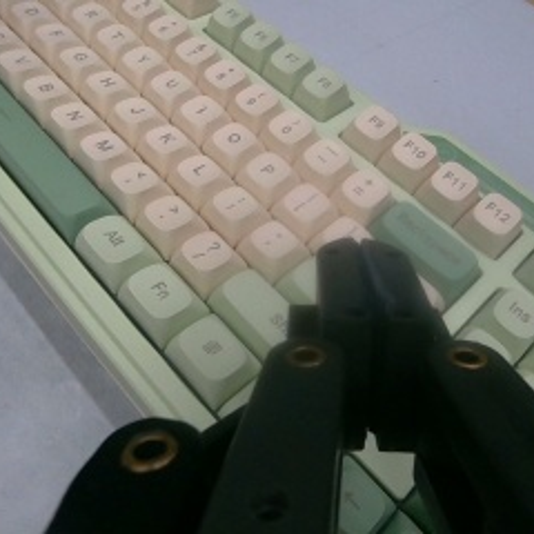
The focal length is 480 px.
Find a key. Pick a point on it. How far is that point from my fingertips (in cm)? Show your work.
Where the fingertips would meet: at (355, 304), depth ≈ 11.2 cm
Key: at (208, 354), depth ≈ 13.0 cm
Ahead = object depth - fingertip depth = 13.0 - 11.2 = 1.8 cm
Right of the fingertips ≈ -3.8 cm
Down from the fingertips ≈ 1.5 cm
Straight-line distance = √(ahead² + right² + down²) = √(1.8² + (-3.8)² + 1.5²) = 4.5 cm
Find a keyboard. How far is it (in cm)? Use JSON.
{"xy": [159, 143], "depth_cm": 16.8}
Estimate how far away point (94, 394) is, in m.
0.146
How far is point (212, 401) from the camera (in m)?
0.128
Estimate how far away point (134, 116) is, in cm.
17.4
